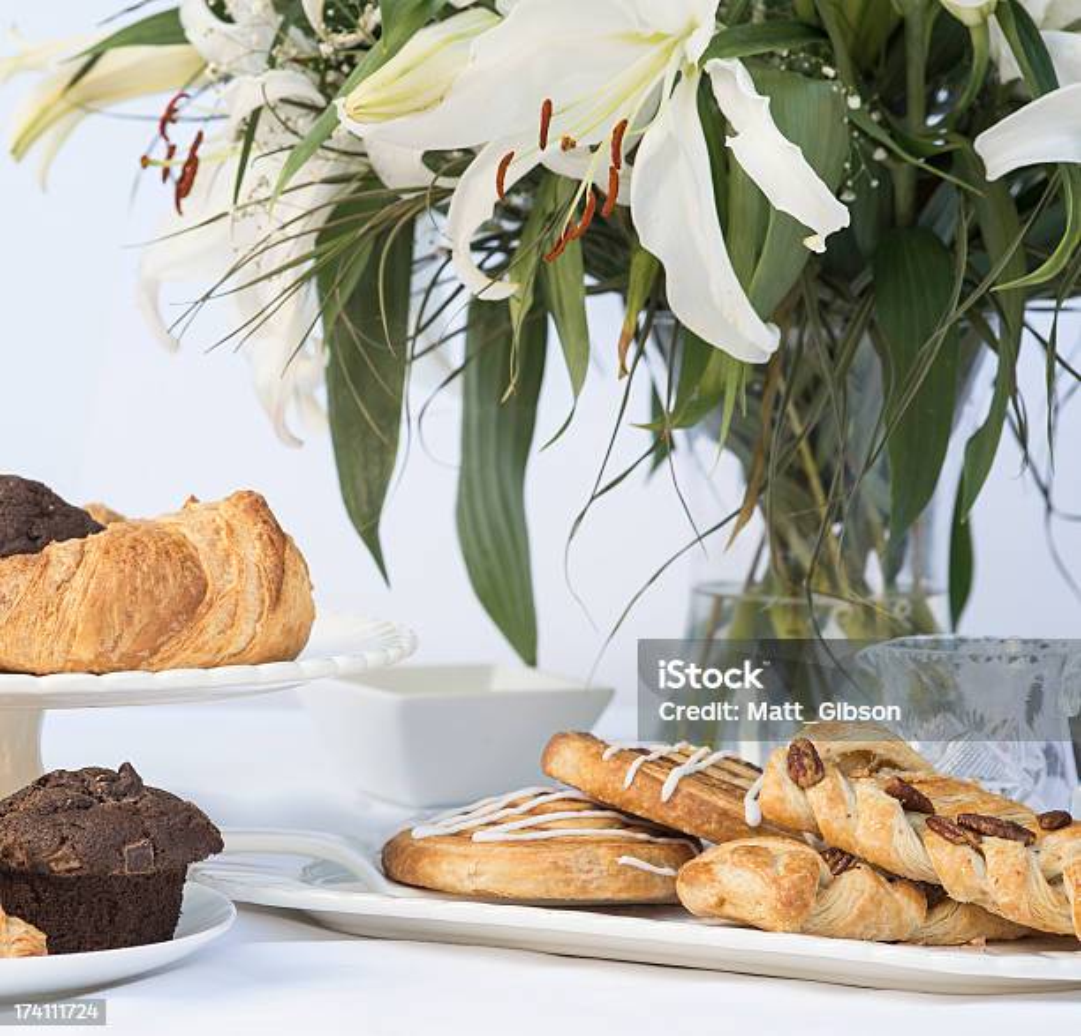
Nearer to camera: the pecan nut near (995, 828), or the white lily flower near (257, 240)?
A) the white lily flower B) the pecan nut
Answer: B) the pecan nut
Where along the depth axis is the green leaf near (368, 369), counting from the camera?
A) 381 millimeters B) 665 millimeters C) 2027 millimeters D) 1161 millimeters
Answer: D) 1161 millimeters
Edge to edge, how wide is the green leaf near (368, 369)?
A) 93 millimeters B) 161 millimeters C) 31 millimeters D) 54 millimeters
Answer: C) 31 millimeters
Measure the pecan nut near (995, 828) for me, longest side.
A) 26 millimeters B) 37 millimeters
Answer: A) 26 millimeters
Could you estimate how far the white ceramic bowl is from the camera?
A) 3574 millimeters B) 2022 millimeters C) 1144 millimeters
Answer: C) 1144 millimeters
